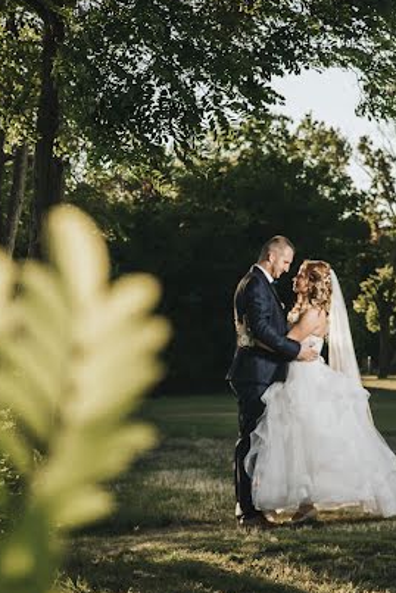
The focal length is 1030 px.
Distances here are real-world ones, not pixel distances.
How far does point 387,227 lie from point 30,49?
43.4 m

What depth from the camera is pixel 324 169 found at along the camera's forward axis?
5130 centimetres

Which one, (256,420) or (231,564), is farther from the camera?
(256,420)

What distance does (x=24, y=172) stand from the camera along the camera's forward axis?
925 inches

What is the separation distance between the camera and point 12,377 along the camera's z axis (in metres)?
0.29

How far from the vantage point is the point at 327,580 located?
734 cm

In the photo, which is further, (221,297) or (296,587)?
(221,297)

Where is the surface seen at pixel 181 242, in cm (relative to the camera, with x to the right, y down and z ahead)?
(-68, -230, 4383)

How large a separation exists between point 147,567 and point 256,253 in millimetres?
37054

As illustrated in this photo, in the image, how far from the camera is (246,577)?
7492 mm

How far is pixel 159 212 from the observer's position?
1766 inches

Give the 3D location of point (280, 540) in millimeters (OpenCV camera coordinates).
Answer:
(733, 2174, 9065)

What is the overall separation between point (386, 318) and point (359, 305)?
3.54m

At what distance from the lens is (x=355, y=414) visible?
1085cm

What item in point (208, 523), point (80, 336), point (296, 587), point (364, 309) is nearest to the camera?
point (80, 336)

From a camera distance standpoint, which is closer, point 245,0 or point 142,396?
point 142,396

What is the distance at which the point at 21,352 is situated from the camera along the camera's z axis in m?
0.28

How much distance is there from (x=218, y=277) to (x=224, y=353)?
3492 millimetres

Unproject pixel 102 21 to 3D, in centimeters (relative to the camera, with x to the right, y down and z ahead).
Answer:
(-124, -357, 1363)

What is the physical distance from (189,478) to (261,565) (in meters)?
6.12

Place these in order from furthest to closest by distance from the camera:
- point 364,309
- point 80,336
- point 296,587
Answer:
1. point 364,309
2. point 296,587
3. point 80,336

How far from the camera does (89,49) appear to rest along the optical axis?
44.4 ft

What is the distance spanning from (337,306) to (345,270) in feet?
129
